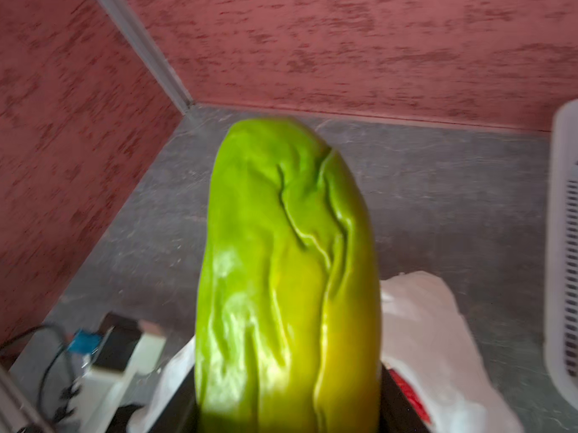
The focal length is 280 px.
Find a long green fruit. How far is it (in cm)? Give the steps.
Location: (289, 294)
Endpoints: (199, 289), (379, 290)
Size in pixels = √((379 − 199)² + (290 − 289)²) = 180 px
Actual size ≈ 4.9 cm
Depth = focal length × actual size / size in pixels = 280 × 4.9 / 180 = 7.6 cm
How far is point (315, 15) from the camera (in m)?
0.489
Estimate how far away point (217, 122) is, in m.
0.768
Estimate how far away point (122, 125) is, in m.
0.744
